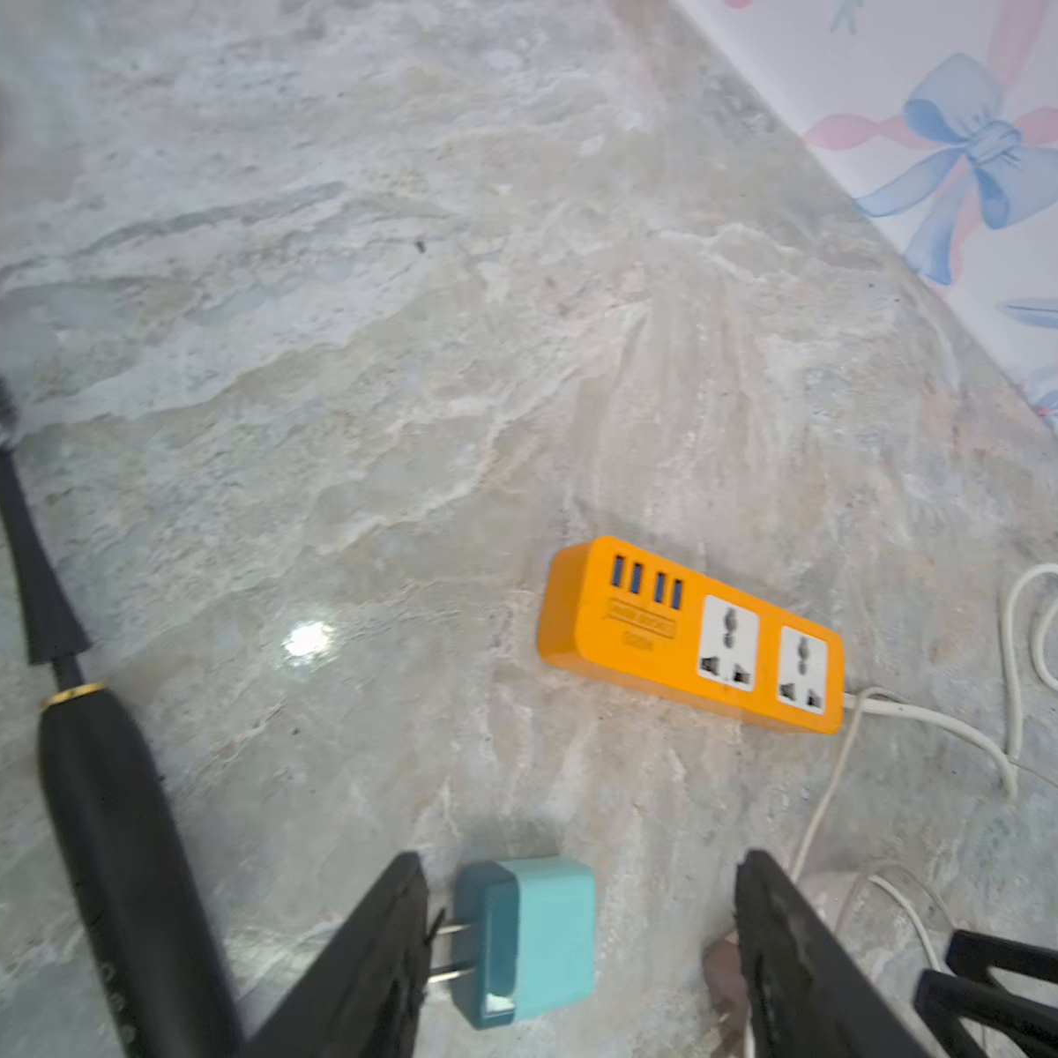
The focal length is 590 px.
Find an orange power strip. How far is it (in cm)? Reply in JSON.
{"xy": [647, 626], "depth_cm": 24.1}
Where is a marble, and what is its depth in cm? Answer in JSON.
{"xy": [418, 292], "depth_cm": 24.8}
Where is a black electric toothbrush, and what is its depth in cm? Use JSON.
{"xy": [136, 894], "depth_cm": 15.2}
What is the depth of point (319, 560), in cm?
20.9
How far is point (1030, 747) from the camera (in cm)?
45.1
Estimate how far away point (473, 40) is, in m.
0.289
